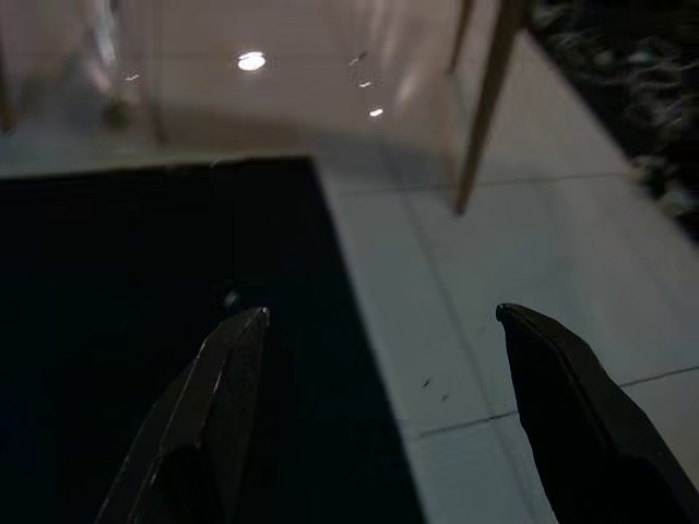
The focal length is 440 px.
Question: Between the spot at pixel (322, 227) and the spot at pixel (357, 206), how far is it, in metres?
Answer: 0.104 metres

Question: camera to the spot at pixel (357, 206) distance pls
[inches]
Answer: 40.0 inches

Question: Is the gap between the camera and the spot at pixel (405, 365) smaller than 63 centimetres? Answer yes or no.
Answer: No

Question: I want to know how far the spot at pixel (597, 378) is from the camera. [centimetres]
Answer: 7.8 centimetres

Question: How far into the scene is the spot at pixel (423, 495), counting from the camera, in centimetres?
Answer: 71.7 centimetres

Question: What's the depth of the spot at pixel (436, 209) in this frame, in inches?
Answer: 41.4 inches

